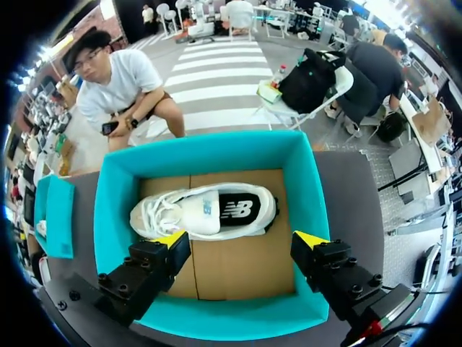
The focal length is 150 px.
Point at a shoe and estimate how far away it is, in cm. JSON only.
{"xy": [224, 211], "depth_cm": 26.6}
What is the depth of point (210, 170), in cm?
32.3
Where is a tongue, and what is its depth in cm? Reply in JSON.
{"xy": [199, 218], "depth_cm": 21.2}
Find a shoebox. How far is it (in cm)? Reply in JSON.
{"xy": [240, 289], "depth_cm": 25.2}
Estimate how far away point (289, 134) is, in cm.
21.7
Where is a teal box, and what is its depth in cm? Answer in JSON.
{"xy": [199, 152], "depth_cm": 24.7}
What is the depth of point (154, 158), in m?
0.24
